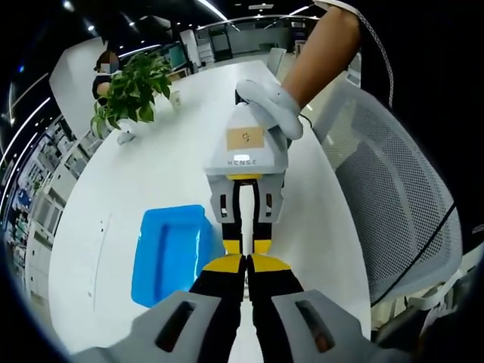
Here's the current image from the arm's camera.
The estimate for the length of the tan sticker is 1 inch.
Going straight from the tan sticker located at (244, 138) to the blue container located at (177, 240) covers 9 inches.
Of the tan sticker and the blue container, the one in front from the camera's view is the tan sticker.
